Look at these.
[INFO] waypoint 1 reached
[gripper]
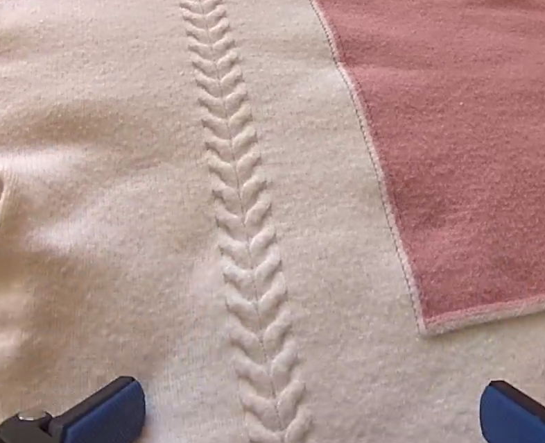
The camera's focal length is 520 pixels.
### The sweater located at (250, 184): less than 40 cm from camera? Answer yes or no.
yes

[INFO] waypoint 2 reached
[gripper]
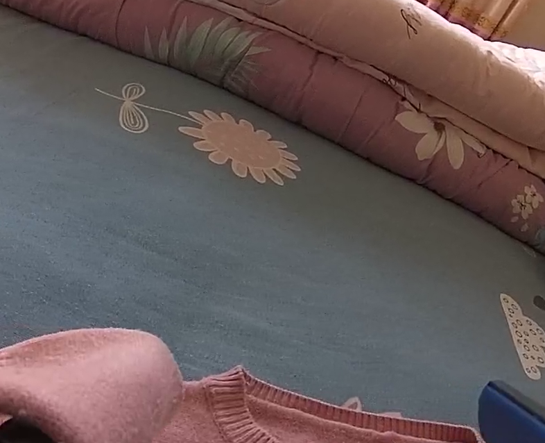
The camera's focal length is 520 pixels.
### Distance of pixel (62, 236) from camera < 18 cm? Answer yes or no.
no

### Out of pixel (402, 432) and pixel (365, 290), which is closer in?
pixel (402, 432)

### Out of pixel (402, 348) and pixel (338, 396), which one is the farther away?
pixel (402, 348)

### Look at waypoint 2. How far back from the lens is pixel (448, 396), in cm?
40.1 cm

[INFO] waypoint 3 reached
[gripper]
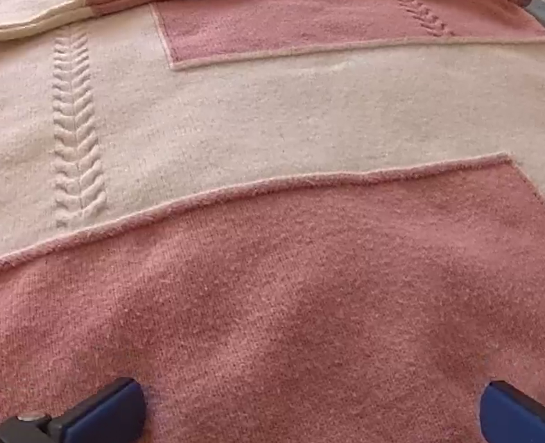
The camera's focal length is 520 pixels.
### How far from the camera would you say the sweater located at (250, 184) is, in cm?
20.0 cm

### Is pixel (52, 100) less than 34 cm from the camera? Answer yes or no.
yes

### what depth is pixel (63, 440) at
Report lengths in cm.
9.5 cm

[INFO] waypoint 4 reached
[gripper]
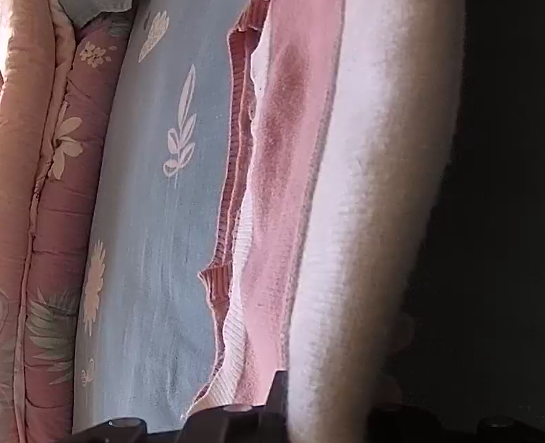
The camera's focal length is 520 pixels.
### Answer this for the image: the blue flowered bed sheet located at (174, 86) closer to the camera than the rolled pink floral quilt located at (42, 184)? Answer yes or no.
yes

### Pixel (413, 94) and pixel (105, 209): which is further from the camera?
pixel (105, 209)

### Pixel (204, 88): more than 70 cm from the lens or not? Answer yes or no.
no

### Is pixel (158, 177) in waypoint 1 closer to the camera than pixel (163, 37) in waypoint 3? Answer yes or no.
yes

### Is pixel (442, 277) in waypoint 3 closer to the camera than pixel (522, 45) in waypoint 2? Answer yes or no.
yes

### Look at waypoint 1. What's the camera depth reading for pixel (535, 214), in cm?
19.7 cm

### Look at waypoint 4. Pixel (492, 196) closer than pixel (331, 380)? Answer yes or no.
no

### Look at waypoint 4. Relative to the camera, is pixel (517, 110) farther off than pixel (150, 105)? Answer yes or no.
no

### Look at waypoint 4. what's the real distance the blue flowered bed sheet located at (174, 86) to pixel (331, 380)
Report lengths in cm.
51.0 cm

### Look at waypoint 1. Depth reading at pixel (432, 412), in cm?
15.3 cm

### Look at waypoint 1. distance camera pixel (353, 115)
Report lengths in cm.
20.8 cm

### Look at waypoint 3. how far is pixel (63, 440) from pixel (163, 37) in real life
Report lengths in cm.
23.8 cm

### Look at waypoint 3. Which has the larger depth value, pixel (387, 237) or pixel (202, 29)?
pixel (202, 29)

